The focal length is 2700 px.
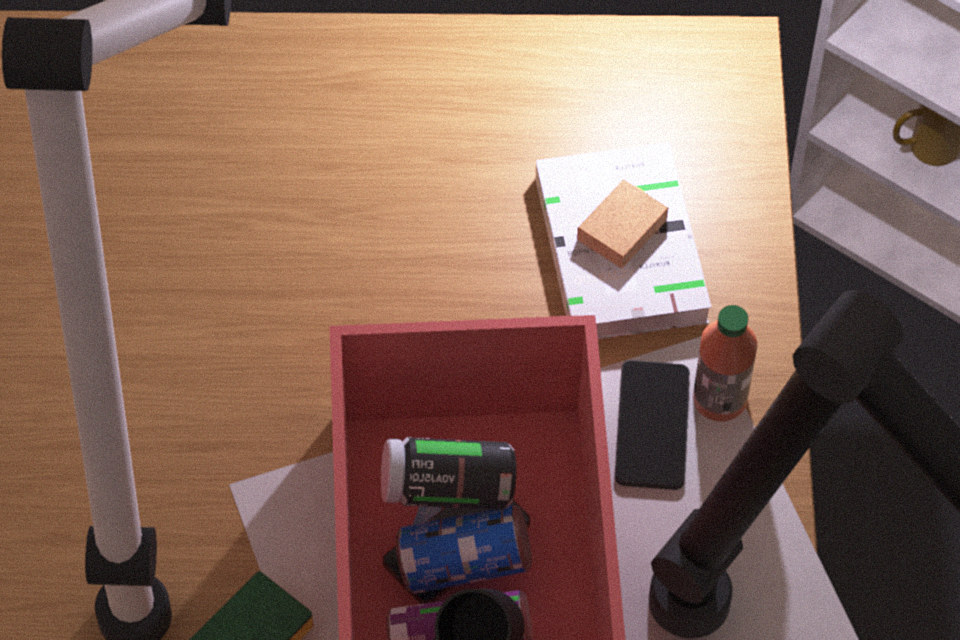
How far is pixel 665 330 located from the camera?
2832 mm

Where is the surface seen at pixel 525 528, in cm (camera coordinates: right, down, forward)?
(4.4, 20.4, 263.6)

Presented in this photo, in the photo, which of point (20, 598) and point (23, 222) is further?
point (23, 222)

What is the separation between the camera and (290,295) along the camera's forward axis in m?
2.85

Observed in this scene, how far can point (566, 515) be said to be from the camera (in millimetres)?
2709

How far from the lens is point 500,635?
2527 millimetres

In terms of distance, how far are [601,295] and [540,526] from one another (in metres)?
0.27

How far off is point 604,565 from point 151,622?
44.7cm

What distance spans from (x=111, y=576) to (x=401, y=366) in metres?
0.37

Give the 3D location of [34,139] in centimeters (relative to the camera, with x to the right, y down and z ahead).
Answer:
(-34.7, -14.1, 210.2)

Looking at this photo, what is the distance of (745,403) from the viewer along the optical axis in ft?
9.09

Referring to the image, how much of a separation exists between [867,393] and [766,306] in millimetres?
723

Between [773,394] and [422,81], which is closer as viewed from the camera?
[773,394]

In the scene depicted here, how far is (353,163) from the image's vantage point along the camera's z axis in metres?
2.94

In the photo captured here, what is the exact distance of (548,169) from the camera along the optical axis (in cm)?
290.2

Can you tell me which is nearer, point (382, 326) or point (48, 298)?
point (382, 326)

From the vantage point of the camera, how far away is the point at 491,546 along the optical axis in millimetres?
2590
